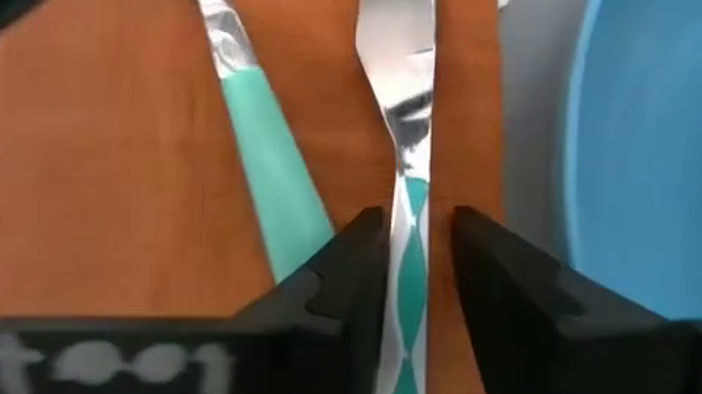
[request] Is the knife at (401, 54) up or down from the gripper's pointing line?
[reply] Up
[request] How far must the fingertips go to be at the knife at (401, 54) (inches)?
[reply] 1.6 inches
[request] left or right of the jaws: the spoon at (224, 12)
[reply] Left
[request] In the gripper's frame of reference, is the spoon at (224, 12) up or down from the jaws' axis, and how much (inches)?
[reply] 1.9 inches up
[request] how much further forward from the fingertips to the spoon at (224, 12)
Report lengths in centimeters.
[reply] 2.4 centimeters
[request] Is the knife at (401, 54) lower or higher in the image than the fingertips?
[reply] Higher
